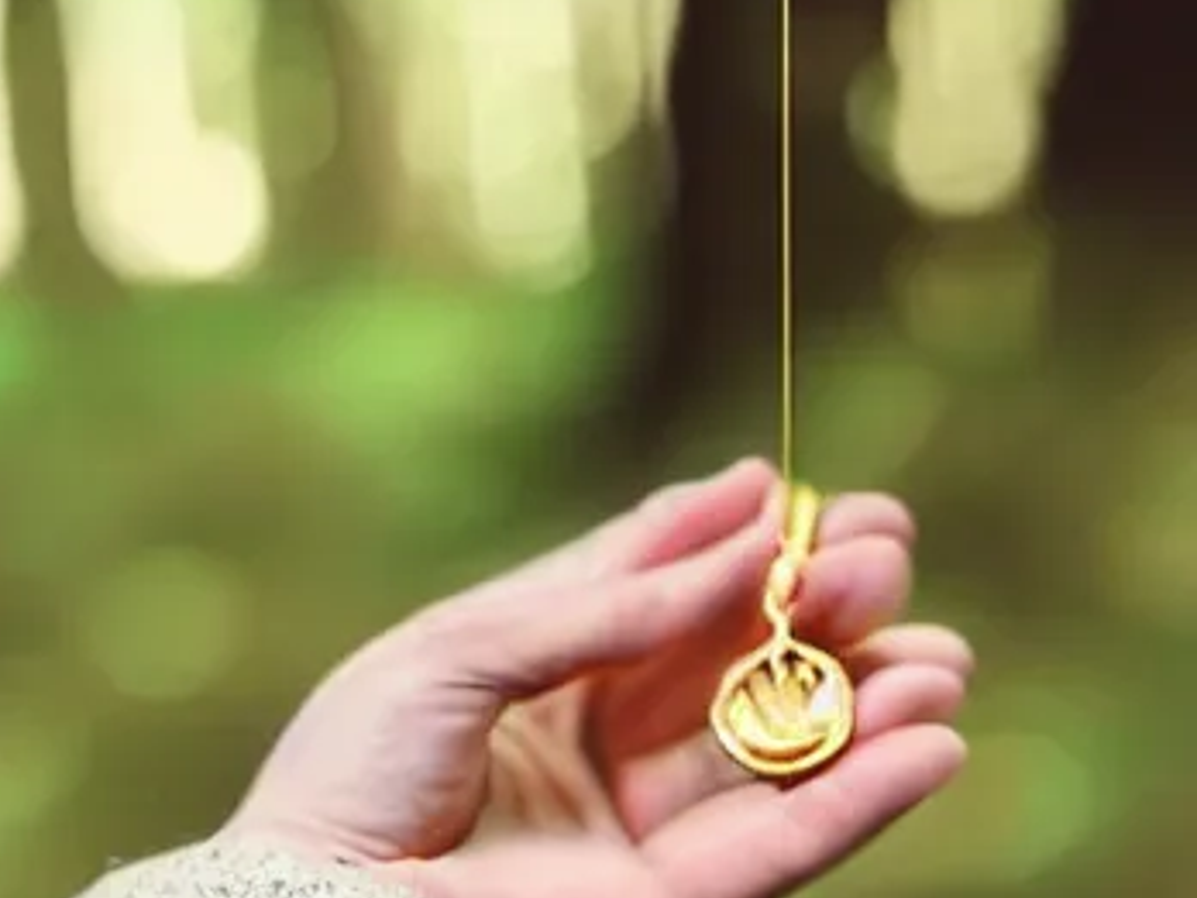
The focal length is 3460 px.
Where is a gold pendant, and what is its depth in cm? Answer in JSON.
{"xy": [785, 676], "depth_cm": 72.0}
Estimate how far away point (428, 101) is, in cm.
92.9
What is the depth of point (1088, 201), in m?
0.911
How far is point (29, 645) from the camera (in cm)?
94.2
